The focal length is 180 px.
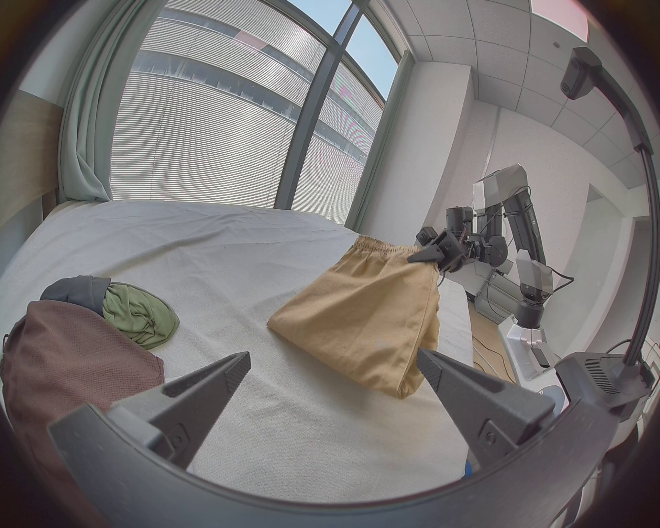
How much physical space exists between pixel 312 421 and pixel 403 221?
2.126 meters

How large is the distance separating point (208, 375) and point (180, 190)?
1276 mm

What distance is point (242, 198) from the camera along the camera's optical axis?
48.41 inches

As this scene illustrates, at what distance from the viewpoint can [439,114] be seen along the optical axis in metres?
1.475

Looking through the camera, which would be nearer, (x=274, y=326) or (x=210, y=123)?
(x=274, y=326)

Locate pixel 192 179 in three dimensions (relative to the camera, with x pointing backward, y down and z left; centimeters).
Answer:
(-87.6, -52.7, 85.8)

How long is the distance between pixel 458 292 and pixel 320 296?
96.8 centimetres

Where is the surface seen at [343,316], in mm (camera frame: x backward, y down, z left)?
(-238, 71, -19)

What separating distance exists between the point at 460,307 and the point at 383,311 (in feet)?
2.345

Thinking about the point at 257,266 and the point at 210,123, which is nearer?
the point at 257,266

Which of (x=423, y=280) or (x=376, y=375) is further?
(x=423, y=280)

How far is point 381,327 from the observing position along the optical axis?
212mm

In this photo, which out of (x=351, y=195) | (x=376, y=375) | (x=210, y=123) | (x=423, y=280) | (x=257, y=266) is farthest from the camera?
(x=351, y=195)

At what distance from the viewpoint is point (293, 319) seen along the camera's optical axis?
26.4 centimetres

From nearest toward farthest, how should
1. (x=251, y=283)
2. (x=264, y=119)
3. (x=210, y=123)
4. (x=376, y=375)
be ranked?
(x=376, y=375) < (x=251, y=283) < (x=210, y=123) < (x=264, y=119)

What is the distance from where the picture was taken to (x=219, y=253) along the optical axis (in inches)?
18.18

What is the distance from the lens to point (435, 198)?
1.817m

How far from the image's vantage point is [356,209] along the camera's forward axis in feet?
6.885

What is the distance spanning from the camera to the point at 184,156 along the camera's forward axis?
0.768 meters

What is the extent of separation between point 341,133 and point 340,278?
1.827 m

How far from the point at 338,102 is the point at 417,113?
1035mm

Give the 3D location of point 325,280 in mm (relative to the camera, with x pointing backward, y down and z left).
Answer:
(-307, 28, 8)

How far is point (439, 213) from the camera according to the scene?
225.9cm
